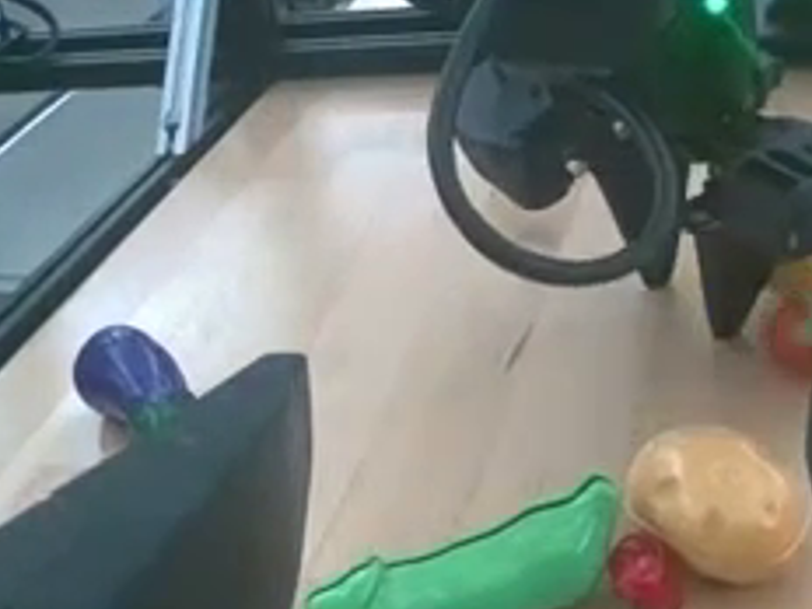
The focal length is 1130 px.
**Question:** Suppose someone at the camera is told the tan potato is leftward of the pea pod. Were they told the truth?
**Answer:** no

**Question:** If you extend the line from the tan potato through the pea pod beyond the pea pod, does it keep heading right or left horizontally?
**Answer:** left

